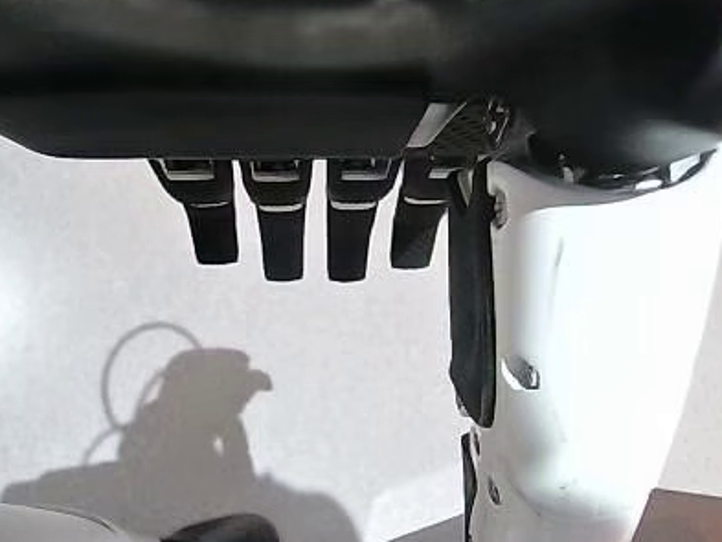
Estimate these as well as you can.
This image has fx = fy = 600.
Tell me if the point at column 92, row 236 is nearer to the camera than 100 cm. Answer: Yes.
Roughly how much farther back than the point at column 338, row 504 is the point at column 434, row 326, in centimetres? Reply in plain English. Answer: Seen from the camera, the point at column 434, row 326 lies further off than the point at column 338, row 504 by about 9.3 cm.
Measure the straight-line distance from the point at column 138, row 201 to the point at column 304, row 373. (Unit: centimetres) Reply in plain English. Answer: The distance of the point at column 138, row 201 from the point at column 304, row 373 is about 26.2 cm.
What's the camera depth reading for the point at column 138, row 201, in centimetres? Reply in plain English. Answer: The camera sees the point at column 138, row 201 at a depth of 64.7 cm.
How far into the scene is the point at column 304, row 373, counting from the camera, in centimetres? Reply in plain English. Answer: Seen from the camera, the point at column 304, row 373 lies at a depth of 63.2 cm.
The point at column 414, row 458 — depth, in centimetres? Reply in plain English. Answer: Relative to the camera, the point at column 414, row 458 sits at a depth of 63.3 cm.
